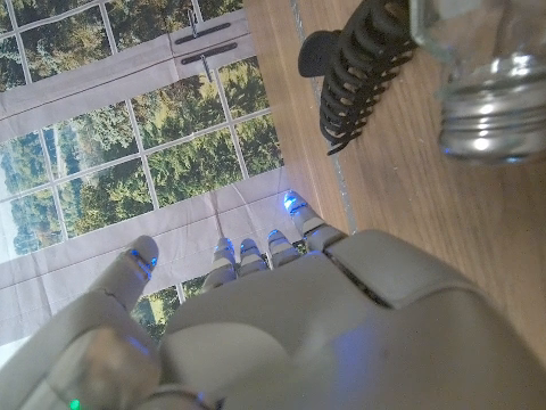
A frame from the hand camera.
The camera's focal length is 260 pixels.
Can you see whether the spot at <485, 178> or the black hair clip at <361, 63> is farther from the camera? The black hair clip at <361, 63>.
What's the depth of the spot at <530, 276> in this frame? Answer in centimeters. Around 11.8 centimeters.
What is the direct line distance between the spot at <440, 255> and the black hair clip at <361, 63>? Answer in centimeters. Around 11.2 centimeters.
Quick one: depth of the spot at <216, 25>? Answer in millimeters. Around 545 millimeters.
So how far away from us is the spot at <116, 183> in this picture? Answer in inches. Around 19.5 inches.
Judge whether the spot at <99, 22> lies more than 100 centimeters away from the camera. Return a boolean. False
